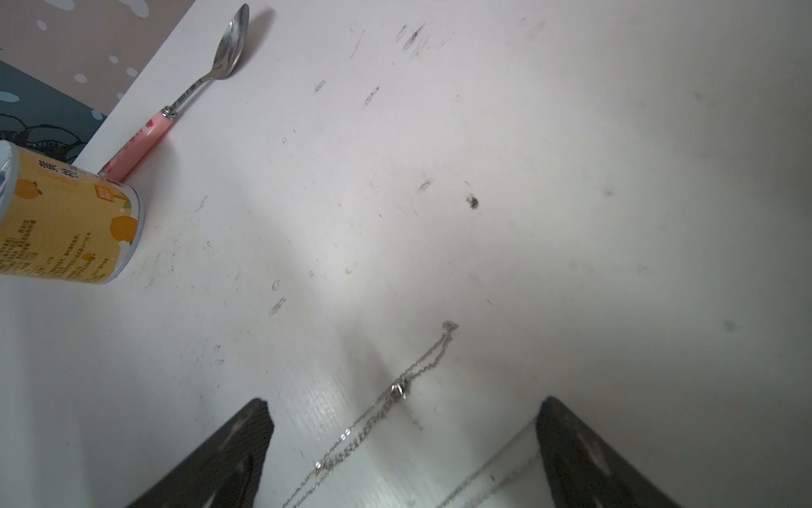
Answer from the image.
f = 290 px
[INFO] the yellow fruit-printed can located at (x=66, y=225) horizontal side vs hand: left
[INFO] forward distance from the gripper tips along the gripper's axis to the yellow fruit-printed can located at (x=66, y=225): 98 mm
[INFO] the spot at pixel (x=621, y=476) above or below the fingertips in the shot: below
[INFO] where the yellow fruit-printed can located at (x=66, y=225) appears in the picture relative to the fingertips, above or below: above
